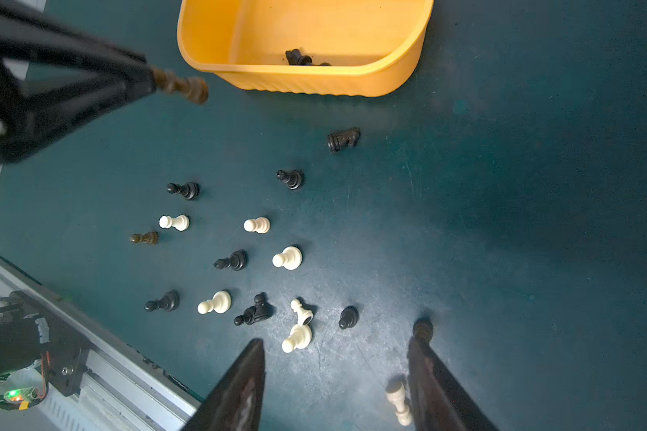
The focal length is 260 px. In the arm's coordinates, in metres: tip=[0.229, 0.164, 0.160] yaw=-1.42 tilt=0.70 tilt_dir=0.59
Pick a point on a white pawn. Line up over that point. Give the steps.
White pawn: pixel (217, 305)
Spot straight below the gripper: (387, 293)
Gap right in the image: about -0.180 m
Gap up in the image: about -0.019 m
Image right, in the arm's axes = (cos(yaw), sin(yaw)) = (cos(-1.42), sin(-1.42)) = (0.150, -0.989)
Image up, in the arm's axes = (-sin(yaw), cos(yaw)) = (0.989, 0.150)
Move = gap right * image right + gap up * image up = -0.180 * (0.150, -0.989) + (-0.019) * (0.989, 0.150) = (-0.046, 0.175) m
Target = tip + move = (0.229, 0.164) + (-0.046, 0.175) = (0.183, 0.339) m
Distance to move = sqrt((-0.046)^2 + 0.175^2) = 0.181 m
Already lined up (within 0.02 m)? 0.181 >= 0.02, so no
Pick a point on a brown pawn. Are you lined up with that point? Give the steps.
Brown pawn: pixel (149, 238)
Spot straight below the gripper: (387, 293)
Gap right in the image: about -0.292 m
Gap up in the image: about 0.049 m
Image right, in the arm's axes = (cos(yaw), sin(yaw)) = (cos(-1.42), sin(-1.42)) = (0.150, -0.989)
Image up, in the arm's axes = (-sin(yaw), cos(yaw)) = (0.989, 0.150)
Move = gap right * image right + gap up * image up = -0.292 * (0.150, -0.989) + 0.049 * (0.989, 0.150) = (0.005, 0.296) m
Target = tip + move = (0.229, 0.164) + (0.005, 0.296) = (0.234, 0.460) m
Distance to move = sqrt(0.005^2 + 0.296^2) = 0.296 m
Lined up (within 0.02 m)? 0.296 >= 0.02, so no
